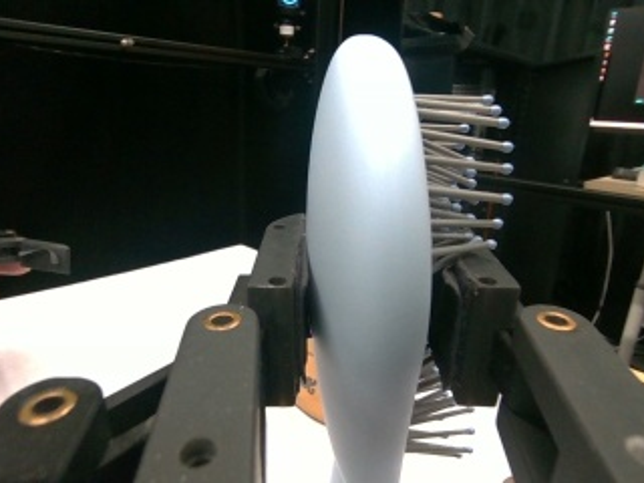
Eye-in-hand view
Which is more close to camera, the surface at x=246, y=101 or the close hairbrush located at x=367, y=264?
The close hairbrush located at x=367, y=264.
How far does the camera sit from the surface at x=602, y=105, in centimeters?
134.4 cm.
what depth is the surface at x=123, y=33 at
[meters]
1.128 m.
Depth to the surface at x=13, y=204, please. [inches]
40.8 in.
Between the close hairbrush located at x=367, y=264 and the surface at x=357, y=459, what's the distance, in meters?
0.042 m.
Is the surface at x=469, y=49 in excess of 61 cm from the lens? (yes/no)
Yes.
